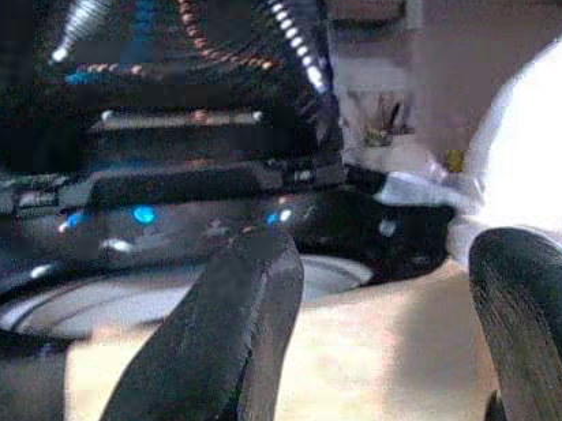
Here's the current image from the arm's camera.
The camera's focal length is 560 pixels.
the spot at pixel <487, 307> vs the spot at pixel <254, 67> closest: spot at pixel <487, 307>
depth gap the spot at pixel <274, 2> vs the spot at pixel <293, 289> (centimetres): 58
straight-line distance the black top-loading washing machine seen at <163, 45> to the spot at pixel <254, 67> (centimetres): 11
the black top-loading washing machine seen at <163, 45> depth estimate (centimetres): 65
